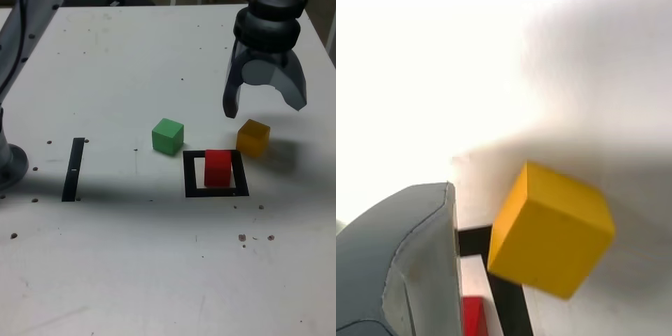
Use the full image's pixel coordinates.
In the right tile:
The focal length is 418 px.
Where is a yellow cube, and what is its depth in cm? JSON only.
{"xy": [550, 228], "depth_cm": 17.0}
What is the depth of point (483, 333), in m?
0.246
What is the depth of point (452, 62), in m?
0.180
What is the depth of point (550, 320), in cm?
24.7
